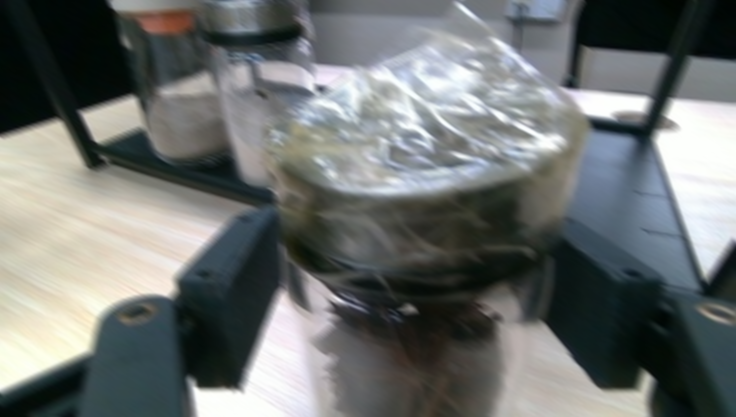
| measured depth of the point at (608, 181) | 236 millimetres. |
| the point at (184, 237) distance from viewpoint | 222 millimetres. |
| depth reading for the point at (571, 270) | 75 millimetres. |
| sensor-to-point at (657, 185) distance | 232 millimetres. |
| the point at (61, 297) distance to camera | 183 millimetres. |
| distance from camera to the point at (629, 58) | 1289 millimetres. |
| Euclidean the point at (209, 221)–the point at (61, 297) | 81 millimetres. |
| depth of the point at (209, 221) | 235 millimetres. |
